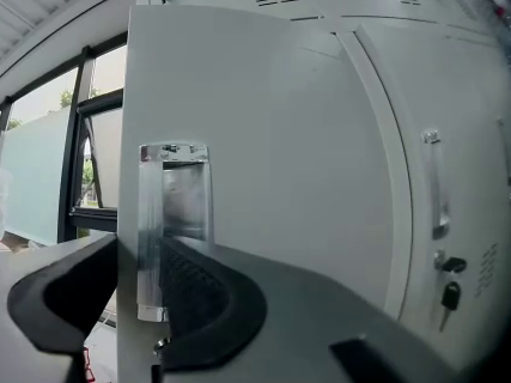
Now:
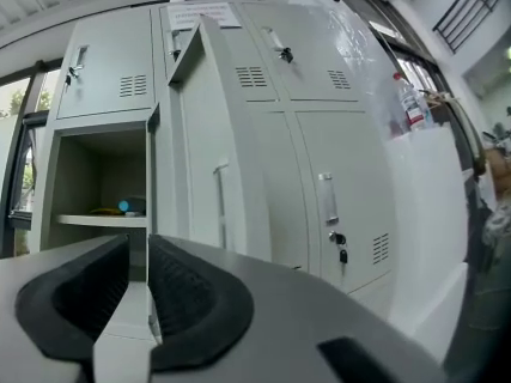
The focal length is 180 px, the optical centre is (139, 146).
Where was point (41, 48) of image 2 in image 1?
[85, 33]
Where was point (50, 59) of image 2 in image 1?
[98, 42]
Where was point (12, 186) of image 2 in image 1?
[71, 181]
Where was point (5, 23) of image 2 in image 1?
[44, 14]
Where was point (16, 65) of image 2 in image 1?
[61, 56]
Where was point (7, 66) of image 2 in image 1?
[53, 59]
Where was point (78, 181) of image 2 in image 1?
hidden
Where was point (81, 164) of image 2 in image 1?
hidden
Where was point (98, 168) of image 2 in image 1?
hidden
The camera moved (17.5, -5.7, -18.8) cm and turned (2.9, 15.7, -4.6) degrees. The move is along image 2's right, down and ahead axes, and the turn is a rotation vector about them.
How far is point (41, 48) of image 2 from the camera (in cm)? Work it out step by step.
In image 1: (85, 33)
Lens distortion: too large to triangulate
Depth by eye ≈ 153.3 cm
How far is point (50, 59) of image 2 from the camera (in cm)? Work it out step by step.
In image 1: (98, 42)
Lens distortion: too large to triangulate
Depth by eye ≈ 165.5 cm
